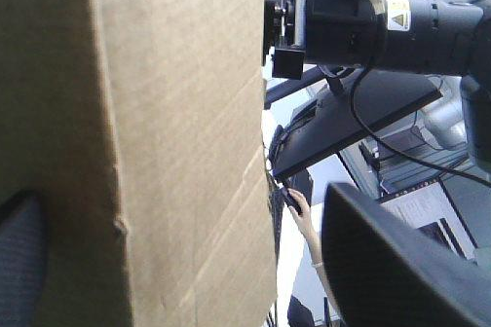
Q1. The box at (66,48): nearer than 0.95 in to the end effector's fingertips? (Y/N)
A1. N

